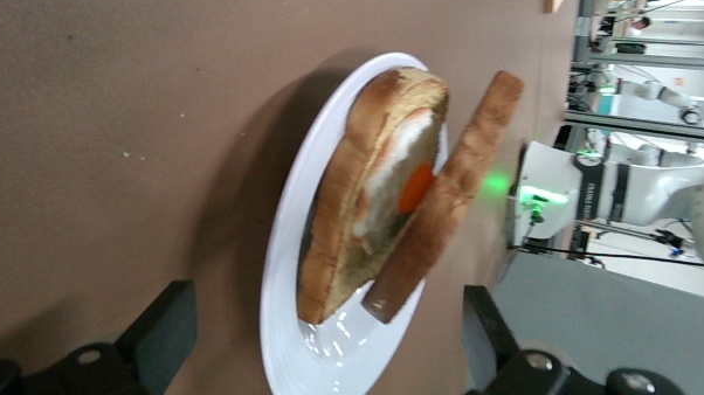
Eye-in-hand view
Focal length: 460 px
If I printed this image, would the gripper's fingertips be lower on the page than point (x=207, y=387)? No
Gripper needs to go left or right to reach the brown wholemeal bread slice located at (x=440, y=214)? Right
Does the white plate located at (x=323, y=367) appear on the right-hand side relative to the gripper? No
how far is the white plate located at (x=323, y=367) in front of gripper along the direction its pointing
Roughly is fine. 3 inches
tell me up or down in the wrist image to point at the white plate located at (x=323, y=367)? Down
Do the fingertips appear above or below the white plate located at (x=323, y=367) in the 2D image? Above
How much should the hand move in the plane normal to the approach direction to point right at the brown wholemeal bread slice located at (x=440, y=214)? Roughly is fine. 2 inches to the right, then 1 inch up
